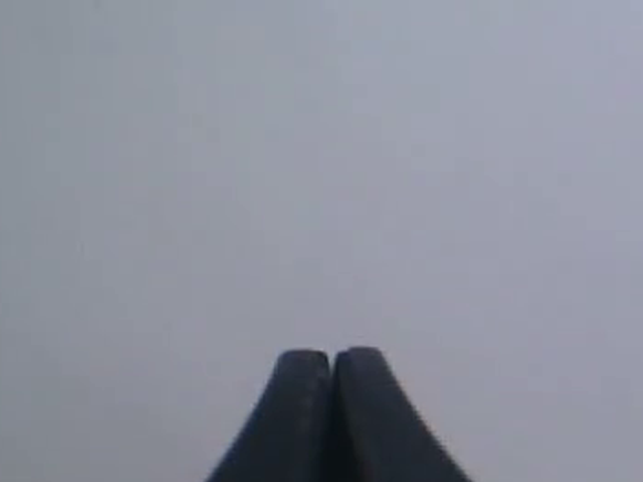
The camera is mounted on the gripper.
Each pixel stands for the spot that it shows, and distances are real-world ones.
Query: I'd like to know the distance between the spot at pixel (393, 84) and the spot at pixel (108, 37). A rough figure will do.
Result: 23 cm.
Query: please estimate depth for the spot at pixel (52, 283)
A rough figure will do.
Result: 70 cm.
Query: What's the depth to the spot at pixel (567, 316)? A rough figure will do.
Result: 70 cm.
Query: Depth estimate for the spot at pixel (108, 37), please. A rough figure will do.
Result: 69 cm.
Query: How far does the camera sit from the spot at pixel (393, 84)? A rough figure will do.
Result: 69 cm.
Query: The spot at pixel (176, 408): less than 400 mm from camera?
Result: No.
